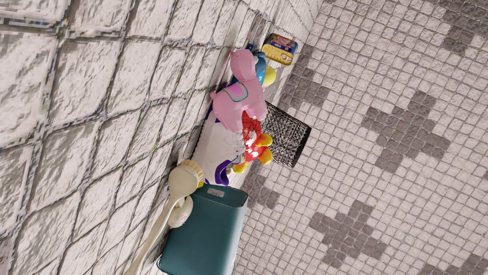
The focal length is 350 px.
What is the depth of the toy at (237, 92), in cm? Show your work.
Edges: (242, 49), (258, 120)
True size parallel to the image plane ≈ 14.9 cm
Size in pixels = √((258 - 242)² + (120 - 49)²) = 73 px
Depth = focal length × true size / size in pixels = 350 × 14.9 / 73 = 71.4 cm
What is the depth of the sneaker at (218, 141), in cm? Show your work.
Edges: (210, 107), (227, 185)
True size parallel to the image plane ≈ 18.2 cm
Size in pixels = √((227 - 210)² + (185 - 107)²) = 80 px
Depth = focal length × true size / size in pixels = 350 × 18.2 / 80 = 79.6 cm
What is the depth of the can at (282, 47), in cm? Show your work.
Edges: (262, 46), (293, 58)
True size parallel to the image plane ≈ 10.0 cm
Size in pixels = √((293 - 262)² + (58 - 46)²) = 33 px
Depth = focal length × true size / size in pixels = 350 × 10.0 / 33 = 106.1 cm
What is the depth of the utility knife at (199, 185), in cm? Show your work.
Edges: (168, 189), (204, 183)
True size parallel to the image plane ≈ 8.4 cm
Size in pixels = √((204 - 168)² + (189 - 183)²) = 36 px
Depth = focal length × true size / size in pixels = 350 × 8.4 / 36 = 81.7 cm
